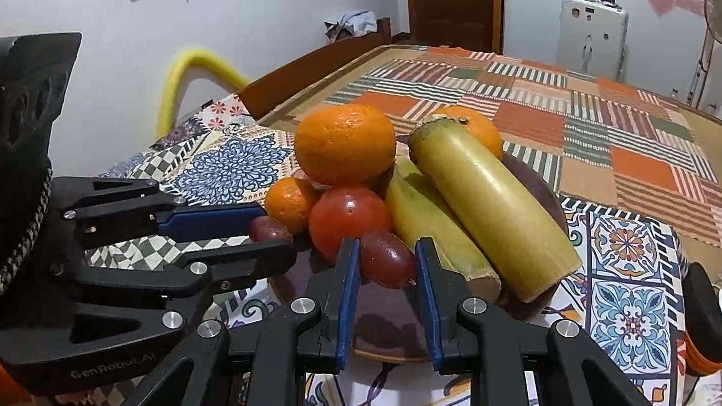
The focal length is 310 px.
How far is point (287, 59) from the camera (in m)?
1.608
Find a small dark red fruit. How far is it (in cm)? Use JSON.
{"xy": [264, 228], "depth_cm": 14.1}
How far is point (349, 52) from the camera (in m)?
1.108
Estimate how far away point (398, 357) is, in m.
0.116
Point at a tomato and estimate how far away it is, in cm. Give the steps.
Pixel: (352, 210)
Endpoints: (311, 237), (380, 198)
Size in pixels = √((380 - 311)² + (237 - 198)²) = 79 px
Actual size ≈ 4.5 cm
Depth = focal length × actual size / size in pixels = 310 × 4.5 / 79 = 17.7 cm
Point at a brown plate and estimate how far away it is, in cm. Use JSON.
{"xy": [388, 331], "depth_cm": 13.7}
